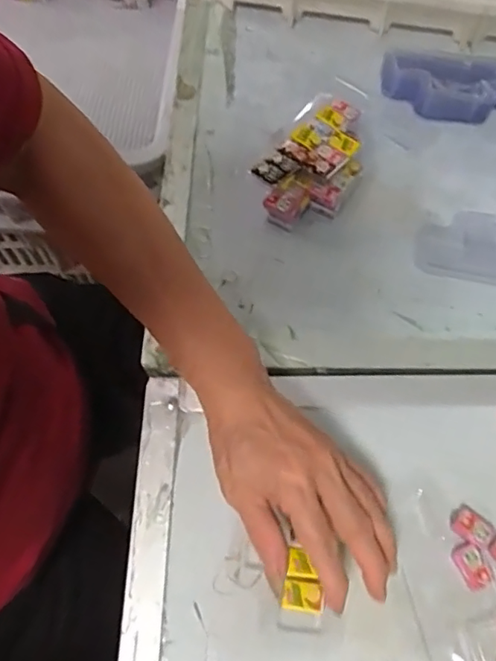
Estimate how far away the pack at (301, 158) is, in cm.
46.6
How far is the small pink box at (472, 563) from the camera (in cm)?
34.6
